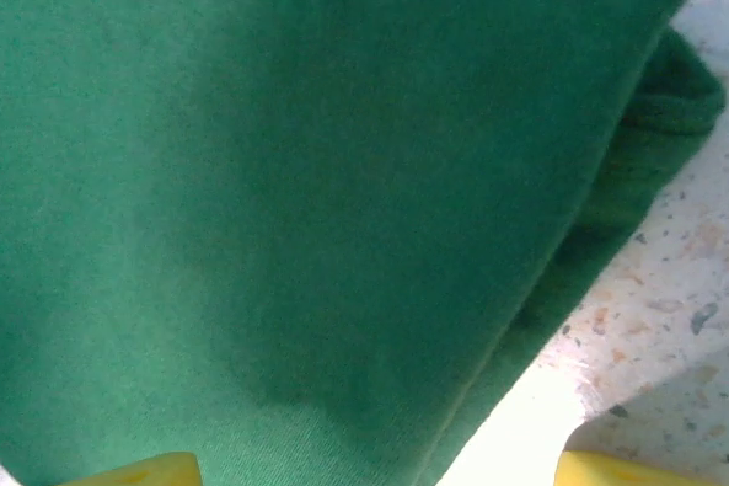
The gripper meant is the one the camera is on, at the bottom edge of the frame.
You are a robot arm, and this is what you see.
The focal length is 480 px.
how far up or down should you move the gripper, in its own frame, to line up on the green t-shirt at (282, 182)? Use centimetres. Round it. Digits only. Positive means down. -5
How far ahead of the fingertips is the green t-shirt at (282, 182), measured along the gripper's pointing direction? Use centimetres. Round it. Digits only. 2
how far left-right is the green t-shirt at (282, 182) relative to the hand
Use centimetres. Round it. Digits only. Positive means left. 2
